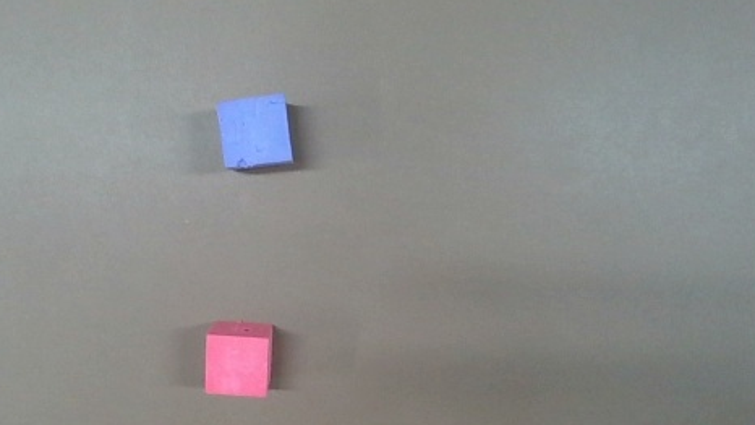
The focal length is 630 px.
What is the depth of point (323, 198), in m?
0.630
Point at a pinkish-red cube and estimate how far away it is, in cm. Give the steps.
Pixel: (237, 344)
Edges: (207, 357), (271, 360)
Span in the image = sqrt((271 - 207)^2 + (360 - 357)^2) = 64 px
Actual span: about 6.2 cm
Depth = focal length * actual span / span in the image = 630 * 6.2 / 64 = 61.0 cm
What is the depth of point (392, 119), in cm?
61.4
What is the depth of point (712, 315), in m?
0.638
